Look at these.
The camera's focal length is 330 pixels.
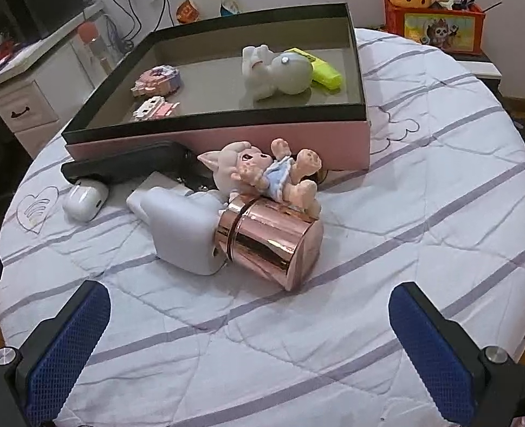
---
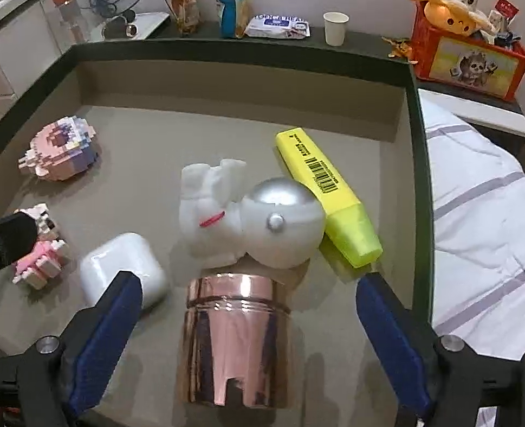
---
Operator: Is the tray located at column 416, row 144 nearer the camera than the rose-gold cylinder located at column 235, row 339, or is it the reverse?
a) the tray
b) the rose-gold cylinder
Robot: b) the rose-gold cylinder
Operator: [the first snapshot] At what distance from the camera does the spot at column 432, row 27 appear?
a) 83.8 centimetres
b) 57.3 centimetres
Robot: a) 83.8 centimetres
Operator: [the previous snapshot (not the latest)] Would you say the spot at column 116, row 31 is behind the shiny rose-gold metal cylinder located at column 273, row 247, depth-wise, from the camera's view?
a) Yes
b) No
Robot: a) Yes
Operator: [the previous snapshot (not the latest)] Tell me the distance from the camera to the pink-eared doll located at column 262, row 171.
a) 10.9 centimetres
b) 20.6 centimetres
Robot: b) 20.6 centimetres
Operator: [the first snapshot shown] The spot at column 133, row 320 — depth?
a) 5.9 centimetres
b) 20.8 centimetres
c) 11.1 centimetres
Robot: b) 20.8 centimetres
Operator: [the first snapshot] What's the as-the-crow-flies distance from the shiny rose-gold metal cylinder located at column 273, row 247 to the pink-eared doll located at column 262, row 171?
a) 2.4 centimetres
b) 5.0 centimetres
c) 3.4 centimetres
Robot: b) 5.0 centimetres
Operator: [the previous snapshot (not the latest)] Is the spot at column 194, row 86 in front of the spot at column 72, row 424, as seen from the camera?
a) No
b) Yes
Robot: a) No
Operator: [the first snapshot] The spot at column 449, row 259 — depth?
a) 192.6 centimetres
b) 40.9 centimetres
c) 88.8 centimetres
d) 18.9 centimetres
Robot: d) 18.9 centimetres
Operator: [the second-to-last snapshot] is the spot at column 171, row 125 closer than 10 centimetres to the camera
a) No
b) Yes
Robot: a) No
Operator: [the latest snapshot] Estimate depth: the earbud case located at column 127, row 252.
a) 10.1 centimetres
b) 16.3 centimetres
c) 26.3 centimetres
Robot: b) 16.3 centimetres
